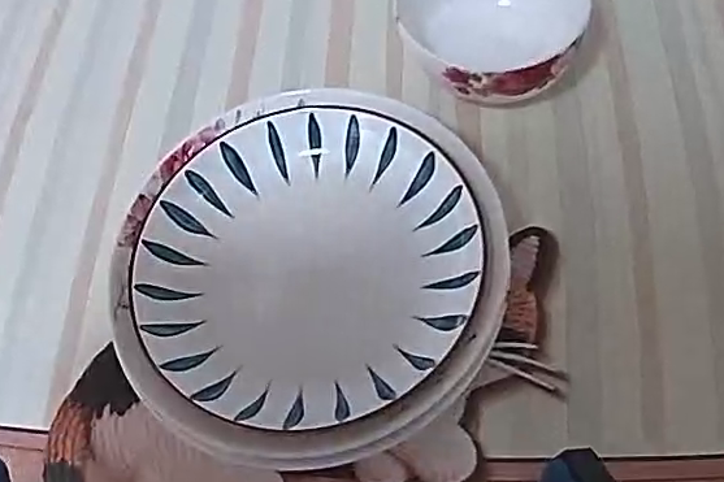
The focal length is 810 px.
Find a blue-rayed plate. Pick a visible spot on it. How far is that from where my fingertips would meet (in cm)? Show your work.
Where the fingertips would meet: at (275, 468), depth ≈ 12.9 cm
Blue-rayed plate: at (310, 248), depth ≈ 43.5 cm
Ahead = object depth − fingertip depth = 43.5 − 12.9 = 30.6 cm
Right of the fingertips ≈ 2.1 cm
Down from the fingertips ≈ -3.6 cm
Distance = √(ahead² + right² + down²) = √(30.6² + 2.1² + (-3.6)²) = 30.9 cm
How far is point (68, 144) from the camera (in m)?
0.530
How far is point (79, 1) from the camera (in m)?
0.600
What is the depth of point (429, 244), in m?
0.402
